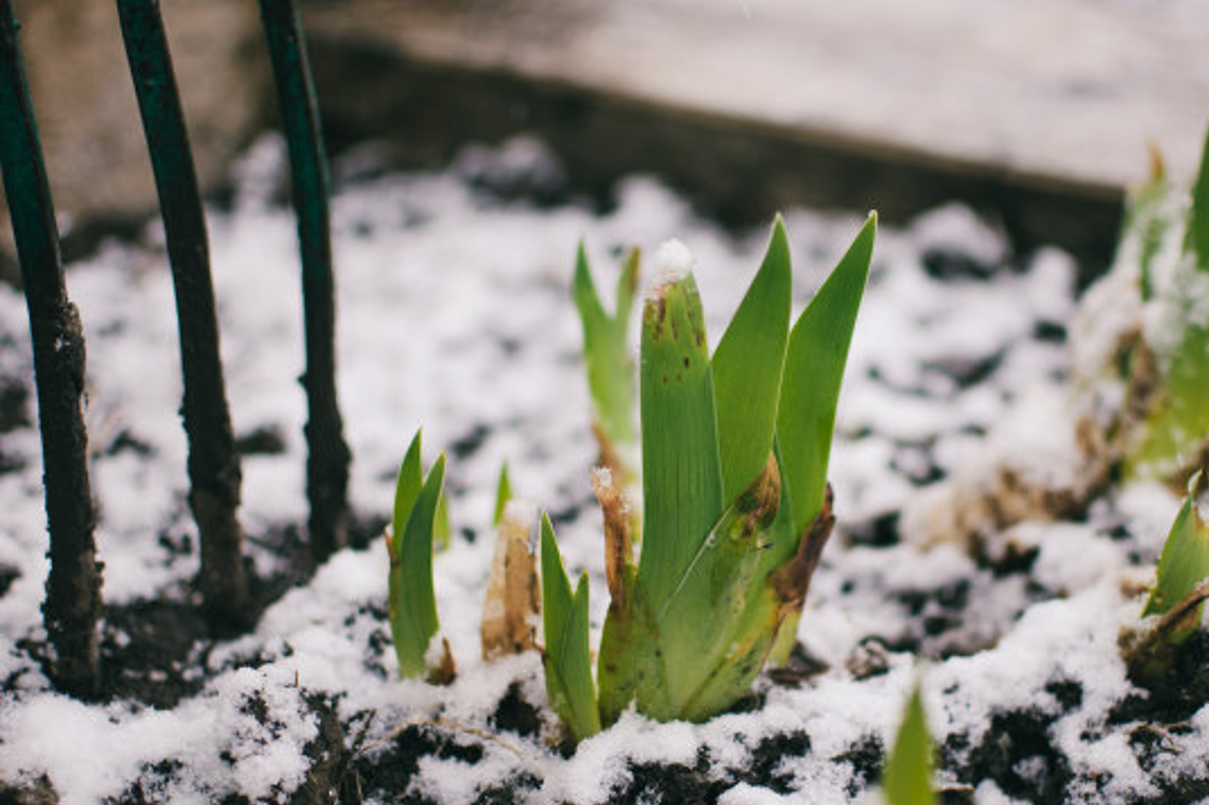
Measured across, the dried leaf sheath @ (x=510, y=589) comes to 0.014 m.
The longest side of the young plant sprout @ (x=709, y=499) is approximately 0.136 m.
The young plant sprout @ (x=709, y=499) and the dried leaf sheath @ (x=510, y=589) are 0.068 m apart.
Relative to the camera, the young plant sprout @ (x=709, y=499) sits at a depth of 0.308 m.
